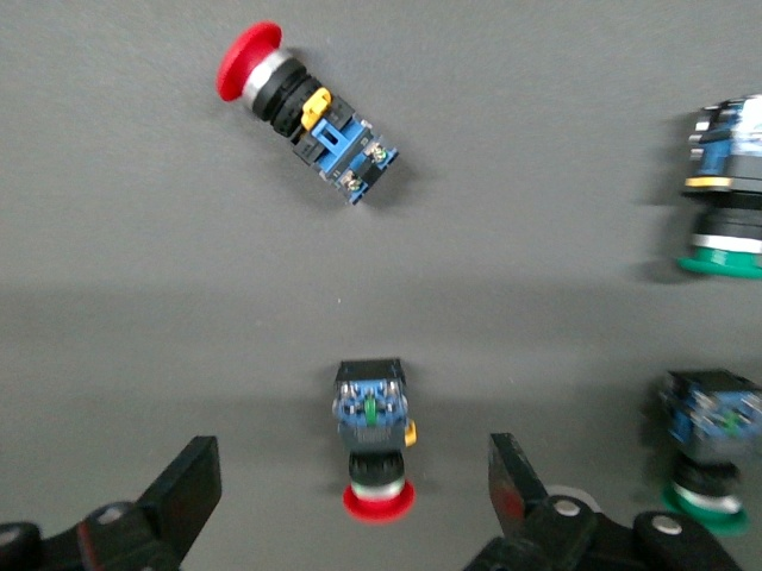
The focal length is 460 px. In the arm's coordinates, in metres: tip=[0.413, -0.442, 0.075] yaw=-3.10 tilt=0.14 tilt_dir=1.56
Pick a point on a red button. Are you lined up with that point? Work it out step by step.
Red button: pixel (374, 438)
Spot straight below the gripper: (363, 392)
Error right in the picture ≈ 0.005 m
Error up in the picture ≈ -0.024 m
Picture right, in the arm's axes = (cos(yaw), sin(yaw)) = (cos(-3.10), sin(-3.10)) = (-0.999, -0.042)
Picture up, in the arm's axes = (-sin(yaw), cos(yaw)) = (0.042, -0.999)
Move = error right · picture right + error up · picture up = 0.005 · (-0.999, -0.042) + (-0.024) · (0.042, -0.999) = (-0.006, 0.024) m
Goal = tip + move = (0.413, -0.442) + (-0.006, 0.024) = (0.407, -0.418) m
Length of the move = √((-0.006)² + 0.024²) = 0.025 m
Lined up (within 0.02 m)? 0.025 ≥ 0.02, so no
